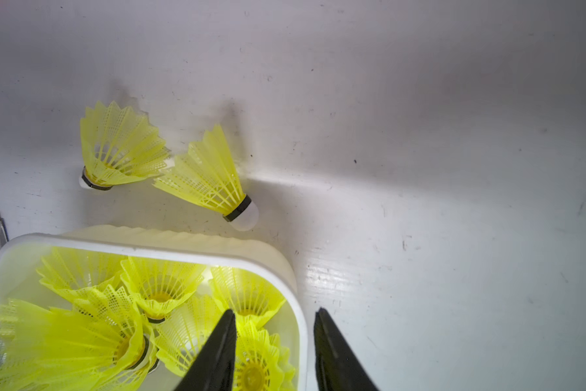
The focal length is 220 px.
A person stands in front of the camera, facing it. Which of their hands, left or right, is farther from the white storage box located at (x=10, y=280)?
left

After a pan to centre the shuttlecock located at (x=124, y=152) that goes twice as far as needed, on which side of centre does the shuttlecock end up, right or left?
right

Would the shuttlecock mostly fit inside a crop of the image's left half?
yes

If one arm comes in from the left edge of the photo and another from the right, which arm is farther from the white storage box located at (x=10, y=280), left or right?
right

